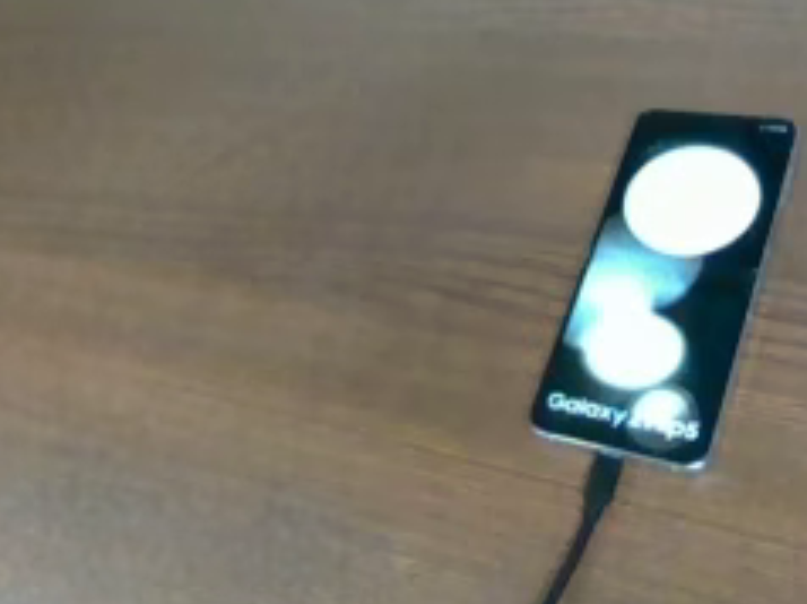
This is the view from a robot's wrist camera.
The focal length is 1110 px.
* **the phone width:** 68 millimetres
